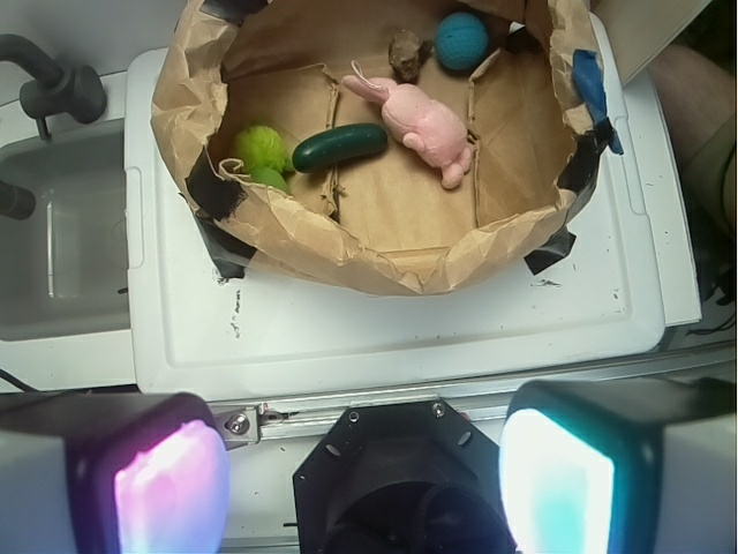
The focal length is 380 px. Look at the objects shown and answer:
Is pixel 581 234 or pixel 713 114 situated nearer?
pixel 581 234

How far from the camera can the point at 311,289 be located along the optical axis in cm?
29.1

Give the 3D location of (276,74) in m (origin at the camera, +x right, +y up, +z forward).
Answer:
(-0.059, 0.166, 0.297)

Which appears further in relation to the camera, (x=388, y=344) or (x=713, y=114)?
(x=713, y=114)

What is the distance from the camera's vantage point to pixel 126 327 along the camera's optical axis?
0.981 ft

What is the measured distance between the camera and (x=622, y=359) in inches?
10.96

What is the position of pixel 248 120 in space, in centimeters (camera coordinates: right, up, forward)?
(-8.0, 12.7, 29.5)

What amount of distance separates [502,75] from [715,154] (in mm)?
361

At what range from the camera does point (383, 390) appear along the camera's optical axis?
0.282m

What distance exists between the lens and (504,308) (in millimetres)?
285

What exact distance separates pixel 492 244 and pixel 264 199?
0.110 meters

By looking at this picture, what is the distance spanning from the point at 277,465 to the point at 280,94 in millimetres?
287

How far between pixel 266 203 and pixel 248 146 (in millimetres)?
108

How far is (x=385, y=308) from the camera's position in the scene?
11.34 inches

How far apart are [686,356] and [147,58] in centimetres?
50.9

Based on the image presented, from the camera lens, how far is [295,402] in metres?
0.283

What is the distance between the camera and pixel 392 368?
28.3 centimetres

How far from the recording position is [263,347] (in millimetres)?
289

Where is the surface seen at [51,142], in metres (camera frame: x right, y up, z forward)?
(-0.266, 0.124, 0.315)

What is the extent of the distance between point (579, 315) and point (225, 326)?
27.0 centimetres

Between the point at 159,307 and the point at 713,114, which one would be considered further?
the point at 713,114
